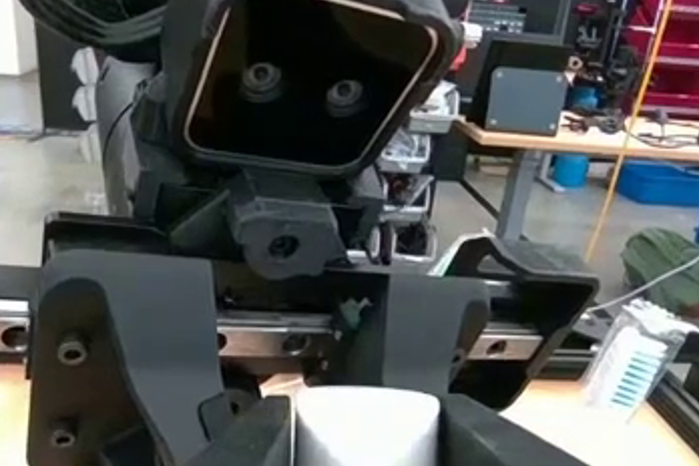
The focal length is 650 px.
Estimate the camera's range to the white lid at 366,428. I need it in m. Roughly is fine. Leave out the unit.
0.10
